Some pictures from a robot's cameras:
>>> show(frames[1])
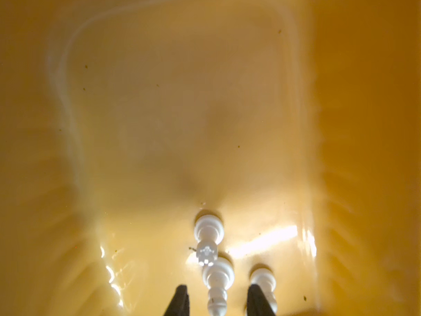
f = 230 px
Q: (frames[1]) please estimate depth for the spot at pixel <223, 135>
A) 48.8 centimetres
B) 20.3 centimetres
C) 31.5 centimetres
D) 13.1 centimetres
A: D)
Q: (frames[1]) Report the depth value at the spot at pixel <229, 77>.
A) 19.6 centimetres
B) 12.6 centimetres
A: B)
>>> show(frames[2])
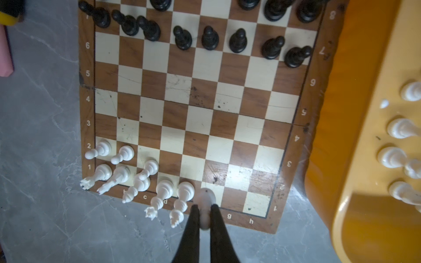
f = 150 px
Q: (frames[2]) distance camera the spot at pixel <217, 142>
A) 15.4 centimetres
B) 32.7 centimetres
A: A)
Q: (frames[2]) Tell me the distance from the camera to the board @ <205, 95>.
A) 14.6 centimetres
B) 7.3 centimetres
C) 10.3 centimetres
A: A)
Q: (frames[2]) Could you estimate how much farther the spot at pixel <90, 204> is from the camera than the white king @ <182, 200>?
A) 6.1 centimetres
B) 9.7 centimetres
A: A)
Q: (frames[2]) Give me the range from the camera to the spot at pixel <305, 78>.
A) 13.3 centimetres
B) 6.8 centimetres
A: A)
